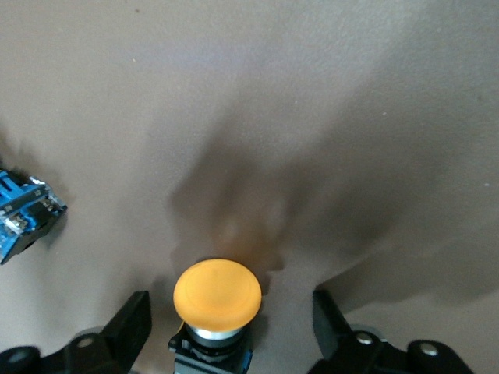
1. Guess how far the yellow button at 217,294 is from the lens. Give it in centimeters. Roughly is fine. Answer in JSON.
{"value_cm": 13}
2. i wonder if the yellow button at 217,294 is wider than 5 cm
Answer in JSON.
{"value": false}
